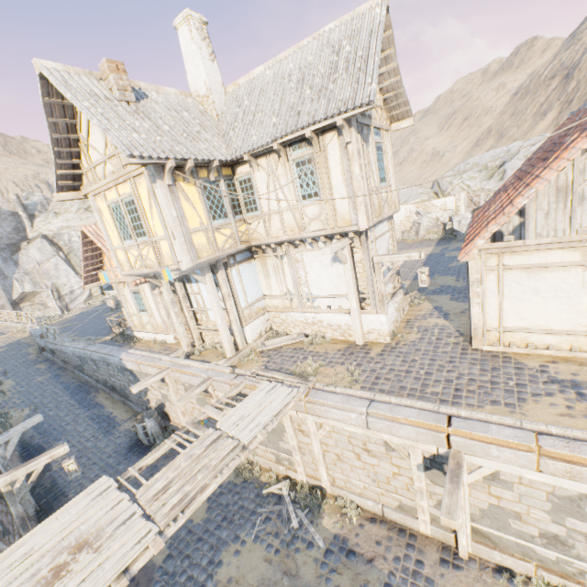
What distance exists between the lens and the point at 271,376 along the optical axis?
9.38 m

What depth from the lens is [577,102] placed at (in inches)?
1754

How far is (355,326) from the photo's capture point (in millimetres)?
10203

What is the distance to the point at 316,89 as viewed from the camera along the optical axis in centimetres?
857

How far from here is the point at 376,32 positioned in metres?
7.92

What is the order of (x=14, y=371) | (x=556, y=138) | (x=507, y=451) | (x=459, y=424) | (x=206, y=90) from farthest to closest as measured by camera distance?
(x=14, y=371), (x=206, y=90), (x=556, y=138), (x=459, y=424), (x=507, y=451)

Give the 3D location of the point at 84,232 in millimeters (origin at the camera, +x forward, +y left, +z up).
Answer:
(13367, 9503, 2778)

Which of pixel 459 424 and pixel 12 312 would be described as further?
pixel 12 312

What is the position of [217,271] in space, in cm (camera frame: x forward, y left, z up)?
(1064, 274, 81)

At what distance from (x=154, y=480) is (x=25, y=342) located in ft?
80.2

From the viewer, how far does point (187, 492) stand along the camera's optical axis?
18.9ft

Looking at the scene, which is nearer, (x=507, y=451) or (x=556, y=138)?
(x=507, y=451)

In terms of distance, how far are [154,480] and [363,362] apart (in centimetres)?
623

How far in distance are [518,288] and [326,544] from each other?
8.29 metres

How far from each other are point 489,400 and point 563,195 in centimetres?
482

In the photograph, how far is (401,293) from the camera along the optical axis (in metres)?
11.6

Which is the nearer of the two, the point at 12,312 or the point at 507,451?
the point at 507,451

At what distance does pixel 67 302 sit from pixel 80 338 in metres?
28.4

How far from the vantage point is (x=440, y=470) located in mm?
6551

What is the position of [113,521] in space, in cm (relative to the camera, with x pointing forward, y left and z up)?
(555, 341, -431)

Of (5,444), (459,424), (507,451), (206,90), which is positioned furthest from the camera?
(5,444)

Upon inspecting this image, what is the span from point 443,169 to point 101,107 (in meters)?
76.9

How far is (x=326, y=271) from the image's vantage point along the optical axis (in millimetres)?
10617
